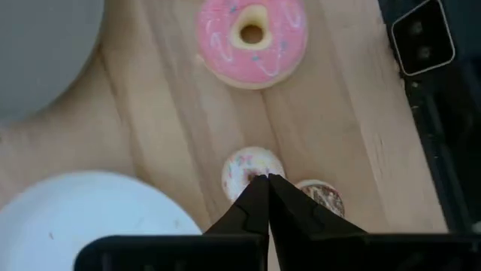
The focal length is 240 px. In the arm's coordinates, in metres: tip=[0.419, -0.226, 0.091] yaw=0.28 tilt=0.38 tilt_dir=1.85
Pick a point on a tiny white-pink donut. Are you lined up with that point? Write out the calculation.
Tiny white-pink donut: at (249, 167)
Going straight down, the gripper lands at: (256, 167)
Offset right in the image: about -0.004 m
Offset up in the image: about 0.000 m
Image right, in the arm's axes = (cos(yaw), sin(yaw)) = (cos(0.28), sin(0.28)) = (0.961, 0.276)
Image up, in the arm's axes = (-sin(yaw), cos(yaw)) = (-0.276, 0.961)
Move = offset right * image right + offset up * image up = -0.004 * (0.961, 0.276) + 0.000 * (-0.276, 0.961) = (-0.004, -0.001) m
Target = tip + move = (0.419, -0.226) + (-0.004, -0.001) = (0.415, -0.227) m
Distance to move = sqrt((-0.004)^2 + (-0.001)^2) = 0.004 m
Lined up (within 0.02 m)? 0.004 < 0.02, so yes
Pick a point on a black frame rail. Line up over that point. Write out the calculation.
Black frame rail: at (443, 135)
Going straight down, the gripper lands at: (256, 167)
Offset right in the image: about 0.151 m
Offset up in the image: about 0.023 m
Image right, in the arm's axes = (cos(yaw), sin(yaw)) = (cos(0.28), sin(0.28)) = (0.961, 0.276)
Image up, in the arm's axes = (-sin(yaw), cos(yaw)) = (-0.276, 0.961)
Move = offset right * image right + offset up * image up = 0.151 * (0.961, 0.276) + 0.023 * (-0.276, 0.961) = (0.139, 0.064) m
Target = tip + move = (0.419, -0.226) + (0.139, 0.064) = (0.558, -0.162) m
Distance to move = sqrt(0.139^2 + 0.064^2) = 0.153 m
Already lined up (within 0.02 m)? 0.153 >= 0.02, so no
